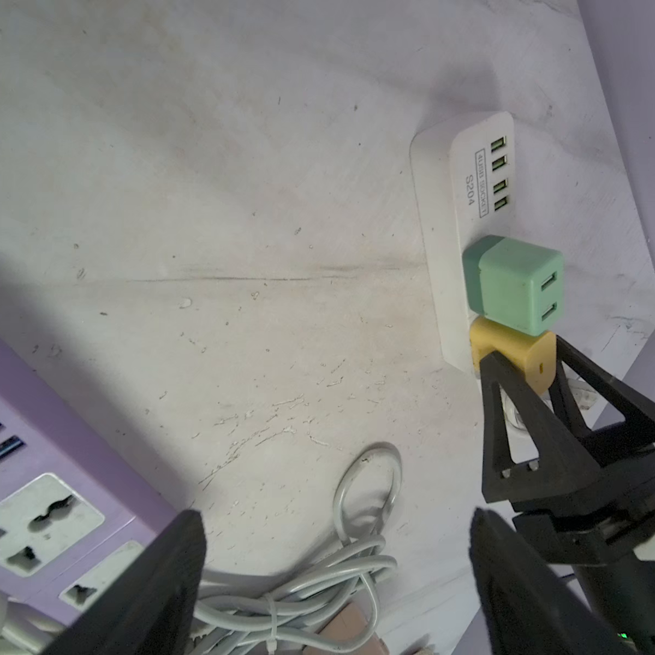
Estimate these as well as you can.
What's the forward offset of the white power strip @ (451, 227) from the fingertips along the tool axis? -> 154 mm.
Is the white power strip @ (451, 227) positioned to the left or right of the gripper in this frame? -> Right.
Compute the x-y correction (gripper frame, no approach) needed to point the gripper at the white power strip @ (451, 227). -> Right: 63 mm / up: 38 mm.
